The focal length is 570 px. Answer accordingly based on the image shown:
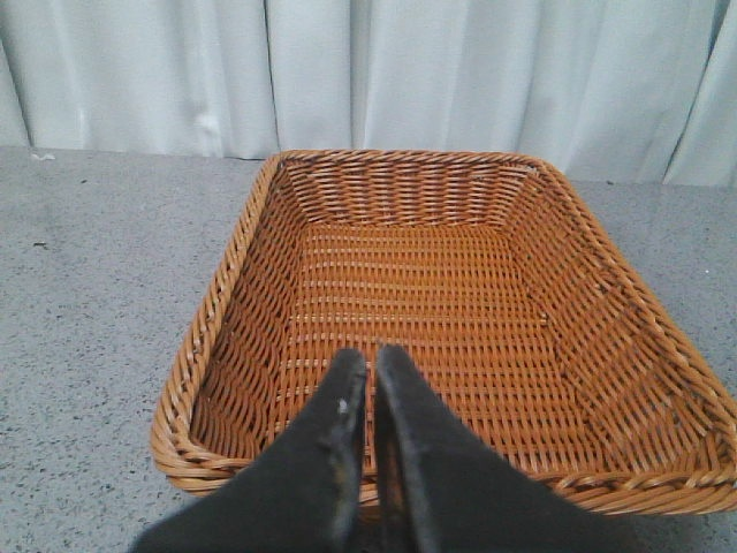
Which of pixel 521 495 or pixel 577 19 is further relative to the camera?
pixel 577 19

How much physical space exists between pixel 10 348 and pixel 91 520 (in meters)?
0.147

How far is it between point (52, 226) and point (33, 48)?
0.748 ft

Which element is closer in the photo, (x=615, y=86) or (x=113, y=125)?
(x=615, y=86)

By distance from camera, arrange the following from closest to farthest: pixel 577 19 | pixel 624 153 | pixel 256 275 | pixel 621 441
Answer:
pixel 621 441 → pixel 256 275 → pixel 577 19 → pixel 624 153

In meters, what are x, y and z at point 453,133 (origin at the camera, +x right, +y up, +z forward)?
(0.090, 0.129, 0.611)

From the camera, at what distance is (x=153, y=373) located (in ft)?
1.113

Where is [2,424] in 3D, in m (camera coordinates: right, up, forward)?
(-0.193, -0.090, 0.302)

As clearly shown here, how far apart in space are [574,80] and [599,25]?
5.6 cm

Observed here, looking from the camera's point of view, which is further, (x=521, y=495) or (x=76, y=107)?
(x=76, y=107)

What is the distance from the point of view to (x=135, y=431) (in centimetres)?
30.2

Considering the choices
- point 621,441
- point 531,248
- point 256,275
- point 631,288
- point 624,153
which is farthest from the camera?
point 624,153

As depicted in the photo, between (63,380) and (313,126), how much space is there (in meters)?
0.366

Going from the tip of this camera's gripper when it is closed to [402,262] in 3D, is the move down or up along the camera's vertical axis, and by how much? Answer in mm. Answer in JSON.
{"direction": "up", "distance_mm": 26}

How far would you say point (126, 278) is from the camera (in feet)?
1.393

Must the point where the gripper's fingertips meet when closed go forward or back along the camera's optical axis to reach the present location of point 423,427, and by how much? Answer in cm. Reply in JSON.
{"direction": "back", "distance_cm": 3.7}

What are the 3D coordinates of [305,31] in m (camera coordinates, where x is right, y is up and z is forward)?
(-0.061, 0.213, 0.549)

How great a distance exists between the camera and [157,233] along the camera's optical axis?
484 millimetres

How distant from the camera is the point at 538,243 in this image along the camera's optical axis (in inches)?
16.75

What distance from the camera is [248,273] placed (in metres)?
0.338

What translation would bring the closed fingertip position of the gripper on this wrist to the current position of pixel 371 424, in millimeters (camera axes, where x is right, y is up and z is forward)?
(1, -53, 171)

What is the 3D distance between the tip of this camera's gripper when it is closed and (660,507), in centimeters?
14.8

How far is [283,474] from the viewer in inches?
2.61

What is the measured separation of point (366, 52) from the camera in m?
0.573

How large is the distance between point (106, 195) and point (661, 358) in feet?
1.585

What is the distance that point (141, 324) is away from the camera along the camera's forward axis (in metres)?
0.379

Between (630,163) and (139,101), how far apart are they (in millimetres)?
526
